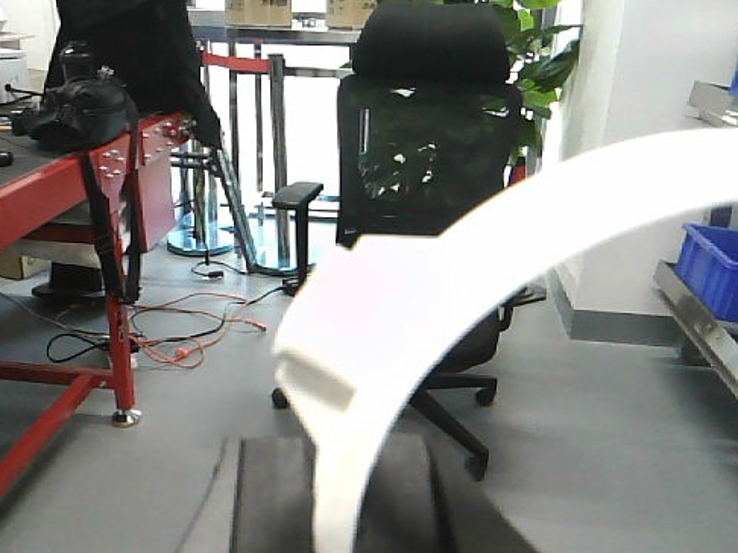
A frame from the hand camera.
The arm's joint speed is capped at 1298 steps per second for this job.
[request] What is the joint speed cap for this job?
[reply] 1298 steps per second
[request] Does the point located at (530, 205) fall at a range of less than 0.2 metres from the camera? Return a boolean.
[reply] true
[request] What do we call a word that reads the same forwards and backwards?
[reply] A word that reads the same both ways is called a palindrome.
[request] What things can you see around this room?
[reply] An office chair, red workbench, black strapped bag-like item, cables, plant, blue bin, cardboard boxes, metal posts and a curved white object.
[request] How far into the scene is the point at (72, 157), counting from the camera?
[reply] 1.61 metres
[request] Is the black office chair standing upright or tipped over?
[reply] The office chair is standing upright on its wheeled base.
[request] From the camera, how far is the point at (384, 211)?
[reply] 2.00 metres
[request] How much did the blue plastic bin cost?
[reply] I can't tell what the blue bin cost from a photo.
